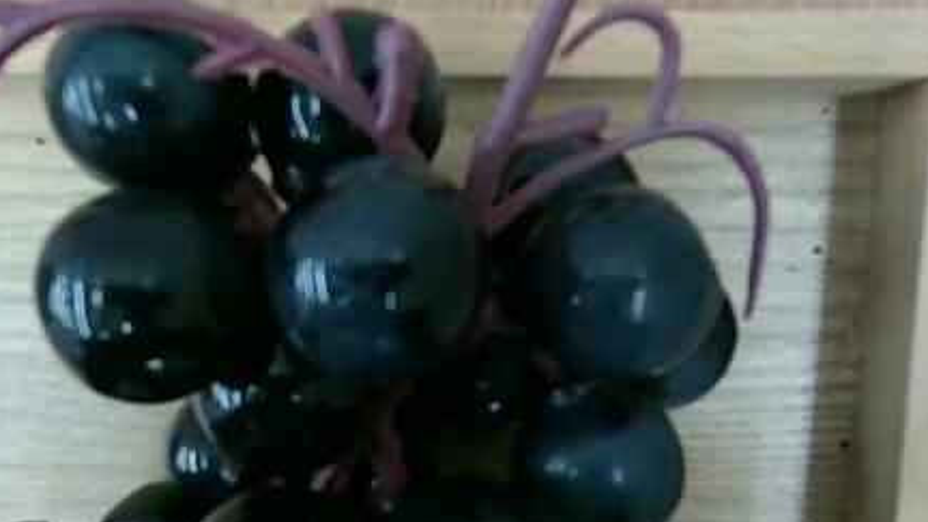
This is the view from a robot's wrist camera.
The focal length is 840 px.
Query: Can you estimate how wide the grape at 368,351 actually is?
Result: around 19 millimetres
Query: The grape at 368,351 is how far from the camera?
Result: around 71 millimetres
